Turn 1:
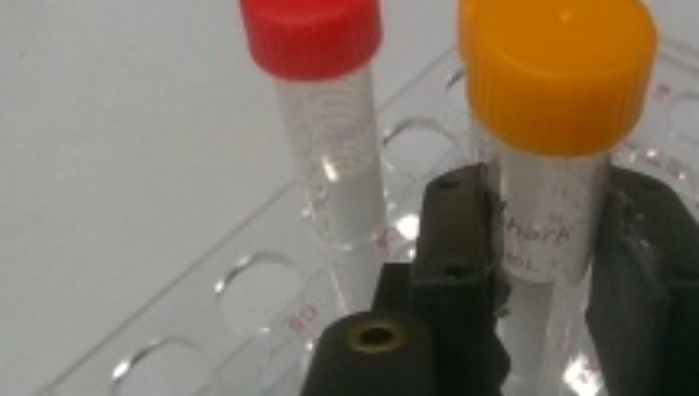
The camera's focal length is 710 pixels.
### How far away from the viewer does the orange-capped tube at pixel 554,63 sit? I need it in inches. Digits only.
2.3

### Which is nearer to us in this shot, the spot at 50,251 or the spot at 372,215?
spot at 372,215

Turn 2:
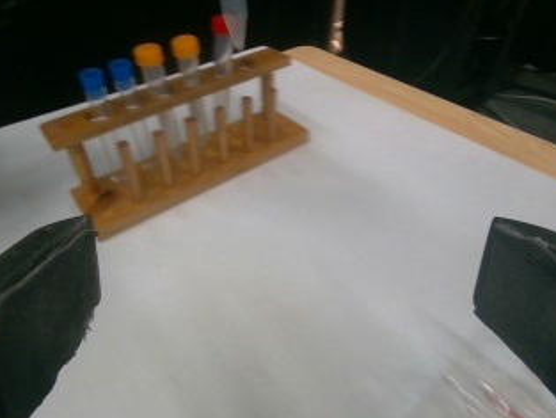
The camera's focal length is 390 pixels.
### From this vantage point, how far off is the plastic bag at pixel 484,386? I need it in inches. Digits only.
9.3

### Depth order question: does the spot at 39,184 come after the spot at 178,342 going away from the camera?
yes

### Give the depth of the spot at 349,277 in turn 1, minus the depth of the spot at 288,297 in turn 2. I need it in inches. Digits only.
-5.4

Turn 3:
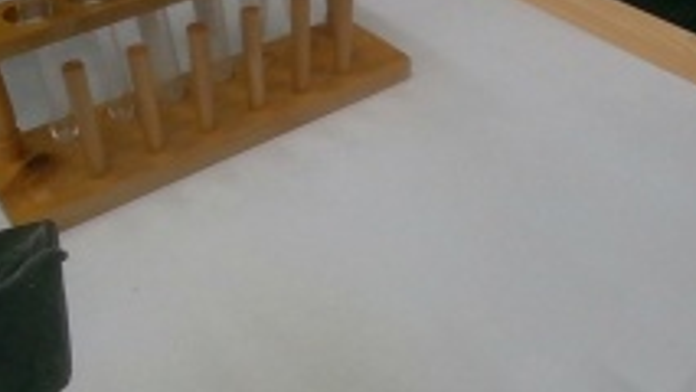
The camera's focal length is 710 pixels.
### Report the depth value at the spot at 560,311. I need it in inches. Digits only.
11.9

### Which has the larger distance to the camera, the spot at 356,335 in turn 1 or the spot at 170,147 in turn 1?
spot at 170,147 in turn 1

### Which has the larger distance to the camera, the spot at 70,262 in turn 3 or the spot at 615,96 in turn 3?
spot at 615,96 in turn 3

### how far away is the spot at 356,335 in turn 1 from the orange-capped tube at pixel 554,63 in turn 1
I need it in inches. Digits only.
1.3

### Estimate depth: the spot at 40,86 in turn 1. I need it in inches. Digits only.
12.0

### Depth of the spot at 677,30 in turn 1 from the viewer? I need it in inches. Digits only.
10.8

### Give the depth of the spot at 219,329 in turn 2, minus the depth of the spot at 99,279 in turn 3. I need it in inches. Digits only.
-2.0

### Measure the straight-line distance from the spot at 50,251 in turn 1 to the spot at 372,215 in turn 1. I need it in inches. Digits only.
5.9

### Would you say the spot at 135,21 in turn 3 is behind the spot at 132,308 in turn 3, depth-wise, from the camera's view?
yes

